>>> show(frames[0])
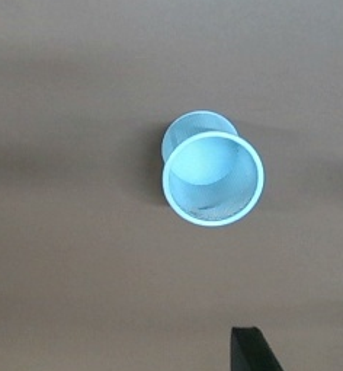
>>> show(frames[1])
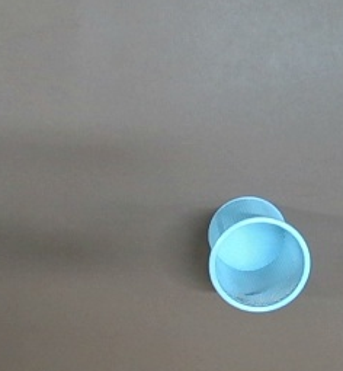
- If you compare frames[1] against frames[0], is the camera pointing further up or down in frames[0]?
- down
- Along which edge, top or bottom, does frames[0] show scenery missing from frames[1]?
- bottom
